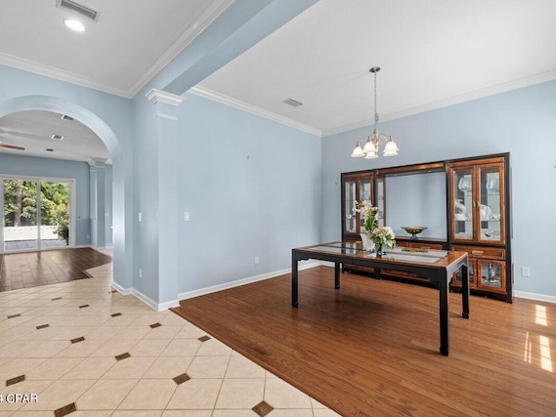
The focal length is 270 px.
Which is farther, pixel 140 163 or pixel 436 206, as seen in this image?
pixel 436 206

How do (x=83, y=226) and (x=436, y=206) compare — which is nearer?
(x=436, y=206)

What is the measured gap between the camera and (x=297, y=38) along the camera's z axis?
274 cm

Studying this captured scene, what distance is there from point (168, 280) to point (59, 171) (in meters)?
7.93

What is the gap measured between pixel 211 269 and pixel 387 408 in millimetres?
2927

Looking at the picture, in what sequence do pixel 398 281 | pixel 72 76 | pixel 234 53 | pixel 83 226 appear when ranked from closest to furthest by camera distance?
pixel 234 53
pixel 72 76
pixel 398 281
pixel 83 226

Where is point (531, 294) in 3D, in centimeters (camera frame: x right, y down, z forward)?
(342, 116, 362)

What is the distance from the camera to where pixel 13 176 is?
781 centimetres

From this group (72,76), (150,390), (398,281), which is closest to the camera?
(150,390)

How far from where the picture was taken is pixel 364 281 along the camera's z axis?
4547 mm

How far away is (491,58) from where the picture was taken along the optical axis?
3114 mm

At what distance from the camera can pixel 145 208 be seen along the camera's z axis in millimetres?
3627

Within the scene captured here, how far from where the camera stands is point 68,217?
8.95m

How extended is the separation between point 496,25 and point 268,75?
2404 millimetres

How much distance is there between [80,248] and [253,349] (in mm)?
8924

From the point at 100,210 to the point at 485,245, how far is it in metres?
10.0

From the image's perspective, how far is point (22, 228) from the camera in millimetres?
8079

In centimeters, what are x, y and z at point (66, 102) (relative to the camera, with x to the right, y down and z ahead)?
(-268, -135, 343)

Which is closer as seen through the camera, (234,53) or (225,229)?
(234,53)

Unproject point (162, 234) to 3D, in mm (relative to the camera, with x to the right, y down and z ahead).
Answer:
(-1430, 327, 3349)

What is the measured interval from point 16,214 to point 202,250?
772 cm

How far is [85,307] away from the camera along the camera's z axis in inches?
138

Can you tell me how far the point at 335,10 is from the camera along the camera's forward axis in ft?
7.73
